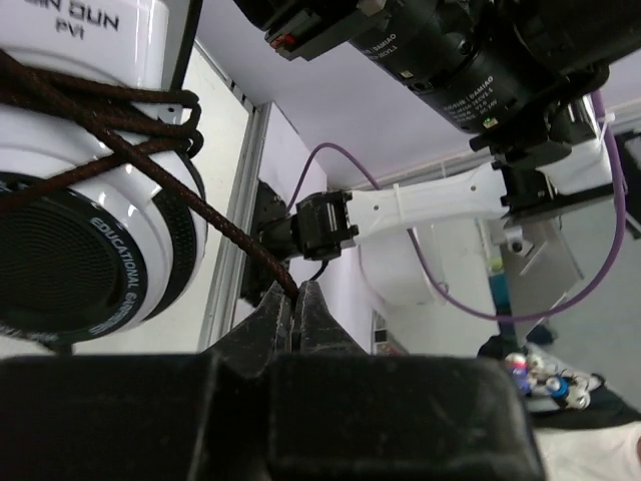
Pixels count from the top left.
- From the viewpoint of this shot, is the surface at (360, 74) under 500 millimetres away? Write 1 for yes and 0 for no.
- 0
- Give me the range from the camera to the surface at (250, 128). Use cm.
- It's 69.8 centimetres away.
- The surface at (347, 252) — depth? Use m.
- The depth is 0.945 metres.
